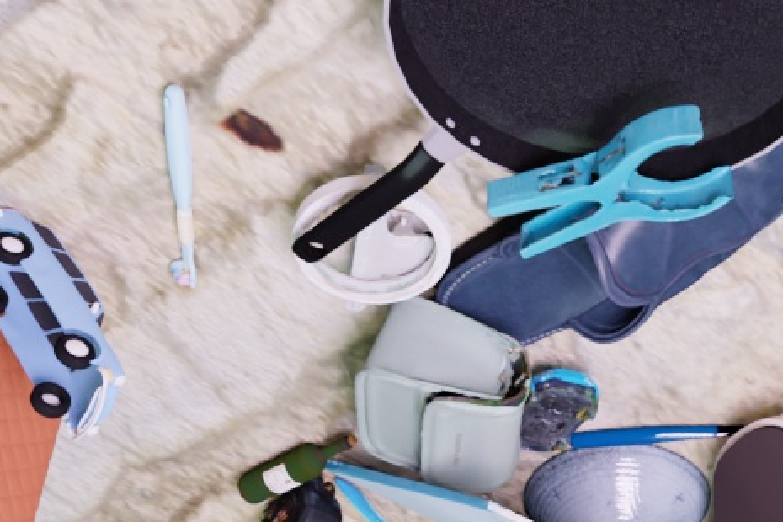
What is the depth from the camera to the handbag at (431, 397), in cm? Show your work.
Opposite edges: (357, 374), (520, 447)
Real span across the line of sight ≈ 11.3 cm
Apparent span = sqrt((520 - 357)^2 + (447 - 374)^2) = 179 px
Focal length ≈ 1550 px
Depth = focal length * real span / apparent span = 1550 * 11.3 / 179 = 97.8 cm
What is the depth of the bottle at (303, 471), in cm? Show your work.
Opposite edges: (238, 491), (355, 439)
Real span across the line of sight ≈ 9.1 cm
Apparent span = sqrt((355 - 238)^2 + (491 - 439)^2) = 128 px
Depth = focal length * real span / apparent span = 1550 * 9.1 / 128 = 110.2 cm
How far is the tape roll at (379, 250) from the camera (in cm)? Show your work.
Opposite edges: (295, 238), (452, 238)
Real span across the line of sight ≈ 9.2 cm
Apparent span = 452 - 295 = 157 px
Depth = focal length * real span / apparent span = 1550 * 9.2 / 157 = 90.8 cm
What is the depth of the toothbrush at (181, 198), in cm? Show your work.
Opposite edges: (175, 84), (183, 287)
Real span across the line of sight ≈ 12.0 cm
Apparent span = sqrt((183 - 175)^2 + (287 - 84)^2) = 203 px
Depth = focal length * real span / apparent span = 1550 * 12.0 / 203 = 91.6 cm
